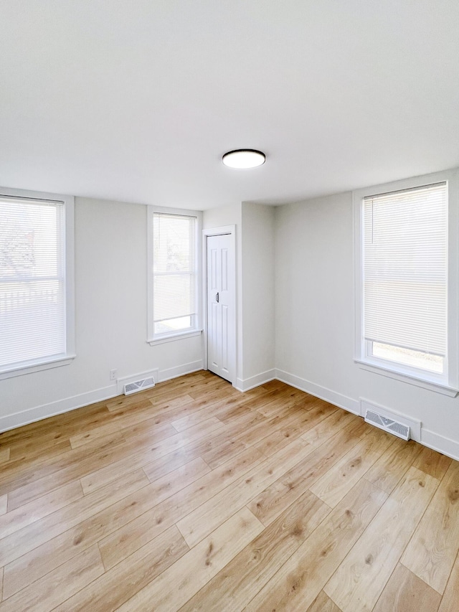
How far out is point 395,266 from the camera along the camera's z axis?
8.87ft

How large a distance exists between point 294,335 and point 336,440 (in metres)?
1.44

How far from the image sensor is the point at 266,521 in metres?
1.79

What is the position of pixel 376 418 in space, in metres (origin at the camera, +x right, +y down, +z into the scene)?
(1.53, 1.18, 2.84)

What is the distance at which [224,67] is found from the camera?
3.52ft

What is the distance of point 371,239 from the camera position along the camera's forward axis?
113 inches

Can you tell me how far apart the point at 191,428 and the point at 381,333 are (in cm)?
223

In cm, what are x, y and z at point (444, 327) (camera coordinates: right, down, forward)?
(192, 19, 243)

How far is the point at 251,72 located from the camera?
3.63ft

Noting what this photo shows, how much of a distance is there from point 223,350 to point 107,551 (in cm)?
258

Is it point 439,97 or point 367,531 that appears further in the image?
point 367,531

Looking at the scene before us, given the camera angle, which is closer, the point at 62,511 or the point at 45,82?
the point at 45,82

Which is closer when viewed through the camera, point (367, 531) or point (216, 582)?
point (216, 582)

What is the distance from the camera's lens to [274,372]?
159 inches

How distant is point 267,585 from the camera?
143 centimetres

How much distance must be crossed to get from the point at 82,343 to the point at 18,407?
2.86ft

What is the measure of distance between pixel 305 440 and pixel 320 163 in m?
2.46

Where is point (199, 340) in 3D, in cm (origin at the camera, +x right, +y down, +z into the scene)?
(-48, 54, 429)

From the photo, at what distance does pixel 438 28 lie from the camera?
89 cm

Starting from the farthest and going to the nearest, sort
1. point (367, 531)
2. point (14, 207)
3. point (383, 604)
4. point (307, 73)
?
point (14, 207), point (367, 531), point (383, 604), point (307, 73)

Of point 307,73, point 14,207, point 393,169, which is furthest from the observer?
point 14,207

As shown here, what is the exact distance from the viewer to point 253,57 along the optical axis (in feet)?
3.35

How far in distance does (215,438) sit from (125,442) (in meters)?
0.87
